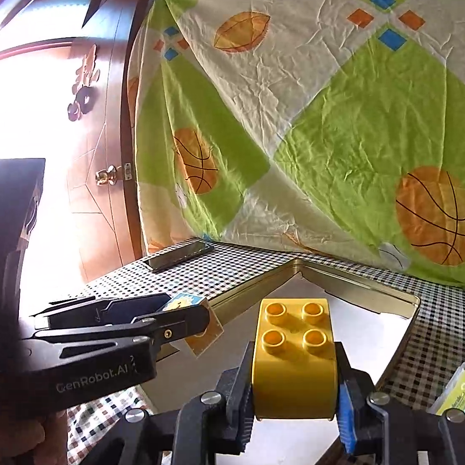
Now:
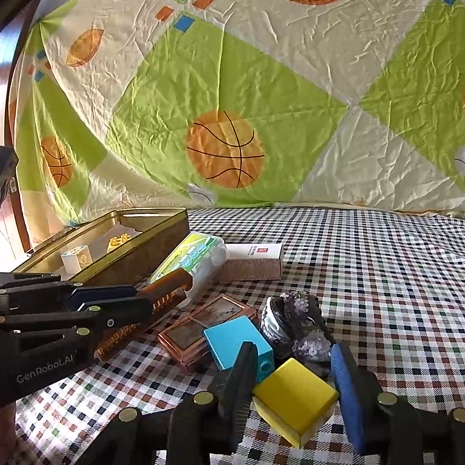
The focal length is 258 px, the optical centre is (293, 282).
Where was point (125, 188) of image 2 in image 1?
[293, 220]
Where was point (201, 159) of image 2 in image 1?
[411, 221]
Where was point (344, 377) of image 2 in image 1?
on the gripper
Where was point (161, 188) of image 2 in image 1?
[340, 232]
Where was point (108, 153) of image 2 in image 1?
[272, 169]
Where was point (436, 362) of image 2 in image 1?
out of view
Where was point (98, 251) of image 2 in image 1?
hidden
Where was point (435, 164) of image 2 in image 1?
out of view
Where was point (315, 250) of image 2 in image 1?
out of view
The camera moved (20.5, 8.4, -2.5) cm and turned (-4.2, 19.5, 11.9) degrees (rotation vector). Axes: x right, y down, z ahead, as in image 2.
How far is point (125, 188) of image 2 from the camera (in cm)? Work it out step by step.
Match in image 1: (293, 220)
Lens distortion: too large to triangulate
Depth by eye ~ 48.4 cm
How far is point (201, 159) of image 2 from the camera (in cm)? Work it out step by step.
Match in image 1: (411, 221)
Lens distortion: too large to triangulate
Depth by eye ~ 43.4 cm
